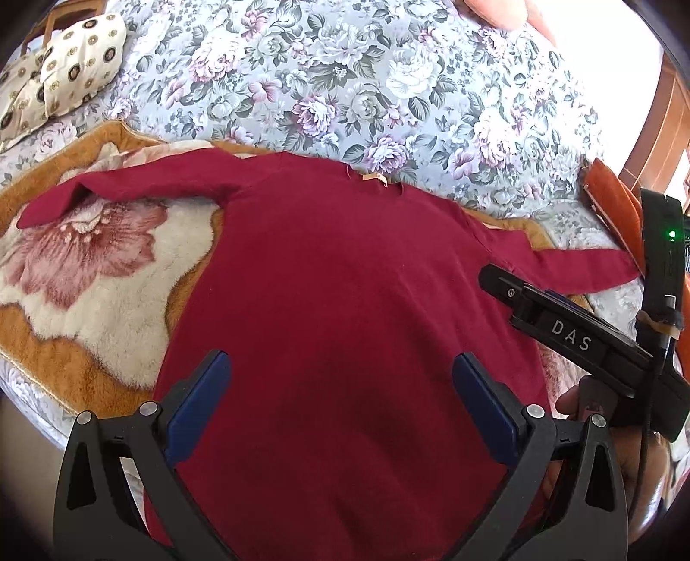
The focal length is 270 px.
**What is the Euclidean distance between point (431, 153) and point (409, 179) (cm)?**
~7.0 cm

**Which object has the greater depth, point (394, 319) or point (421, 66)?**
point (421, 66)

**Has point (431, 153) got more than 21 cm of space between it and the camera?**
yes

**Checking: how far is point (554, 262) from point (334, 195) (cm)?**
~41.5 cm

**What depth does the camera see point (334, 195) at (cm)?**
~33.4 cm

